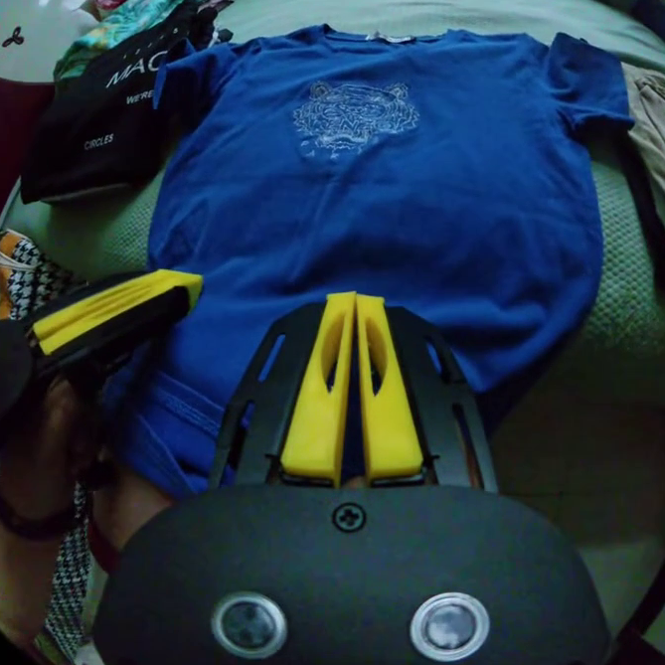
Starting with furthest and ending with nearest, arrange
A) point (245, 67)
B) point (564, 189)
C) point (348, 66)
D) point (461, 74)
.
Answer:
point (245, 67)
point (348, 66)
point (461, 74)
point (564, 189)

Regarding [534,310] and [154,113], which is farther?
[154,113]

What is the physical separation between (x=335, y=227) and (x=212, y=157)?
0.210m

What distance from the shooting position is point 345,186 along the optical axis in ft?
0.758

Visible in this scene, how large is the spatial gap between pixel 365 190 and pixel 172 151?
31.6 centimetres

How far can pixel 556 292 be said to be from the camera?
0.180 meters

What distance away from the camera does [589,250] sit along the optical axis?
0.167 metres

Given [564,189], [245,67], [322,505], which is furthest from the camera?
[245,67]

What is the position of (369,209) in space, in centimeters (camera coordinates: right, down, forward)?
(3.0, -10.5, 22.0)

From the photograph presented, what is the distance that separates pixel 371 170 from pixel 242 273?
0.154 m

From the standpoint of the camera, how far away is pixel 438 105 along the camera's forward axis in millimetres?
231

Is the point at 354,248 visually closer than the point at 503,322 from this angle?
No

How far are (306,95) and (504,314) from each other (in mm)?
343

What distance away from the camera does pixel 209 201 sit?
0.920 feet

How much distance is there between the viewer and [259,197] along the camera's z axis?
25.8 cm

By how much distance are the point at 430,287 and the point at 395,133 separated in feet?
0.552

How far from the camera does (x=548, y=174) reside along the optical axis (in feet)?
0.606

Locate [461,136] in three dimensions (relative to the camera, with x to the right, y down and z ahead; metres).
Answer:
(0.128, -0.196, 0.216)

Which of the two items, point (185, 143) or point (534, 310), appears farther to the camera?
point (185, 143)

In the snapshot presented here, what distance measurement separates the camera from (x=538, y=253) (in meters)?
0.183

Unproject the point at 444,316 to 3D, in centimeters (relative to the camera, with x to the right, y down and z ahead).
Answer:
(8.7, -1.2, 20.3)

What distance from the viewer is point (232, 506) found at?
0.051 metres

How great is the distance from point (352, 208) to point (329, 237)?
3.3cm
